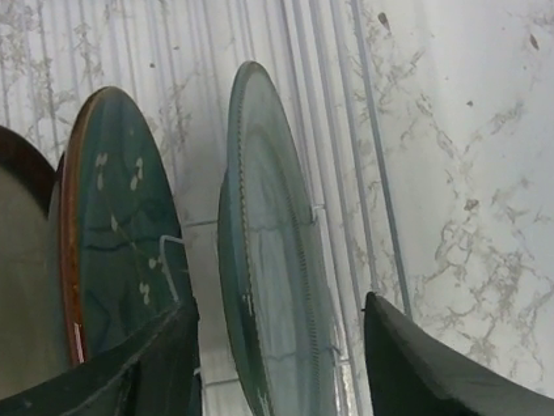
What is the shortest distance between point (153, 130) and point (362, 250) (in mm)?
178

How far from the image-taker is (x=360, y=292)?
379 millimetres

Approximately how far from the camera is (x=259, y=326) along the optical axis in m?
0.17

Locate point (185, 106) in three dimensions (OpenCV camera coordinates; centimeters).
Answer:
(-6.8, -7.5, 38.8)

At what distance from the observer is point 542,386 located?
1.251 feet

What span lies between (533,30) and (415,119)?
0.13m

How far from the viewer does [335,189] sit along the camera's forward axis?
1.279 ft

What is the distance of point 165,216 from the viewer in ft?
1.05

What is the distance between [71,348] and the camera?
14.3cm

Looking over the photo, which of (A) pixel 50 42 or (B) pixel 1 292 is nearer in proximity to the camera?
(B) pixel 1 292

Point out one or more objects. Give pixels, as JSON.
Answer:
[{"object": "dark teal plate", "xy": [121, 240]}, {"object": "pale grey-green plate", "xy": [277, 310]}]

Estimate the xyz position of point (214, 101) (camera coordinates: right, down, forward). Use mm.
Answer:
(-47, -79, 391)

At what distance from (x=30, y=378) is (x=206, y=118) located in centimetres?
22.1

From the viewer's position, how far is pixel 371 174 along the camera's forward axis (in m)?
0.40

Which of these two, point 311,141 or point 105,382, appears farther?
point 311,141

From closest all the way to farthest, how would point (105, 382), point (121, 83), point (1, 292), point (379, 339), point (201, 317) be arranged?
point (105, 382) → point (379, 339) → point (1, 292) → point (201, 317) → point (121, 83)

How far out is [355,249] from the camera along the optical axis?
0.38 metres

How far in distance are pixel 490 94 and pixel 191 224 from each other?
25.9 centimetres
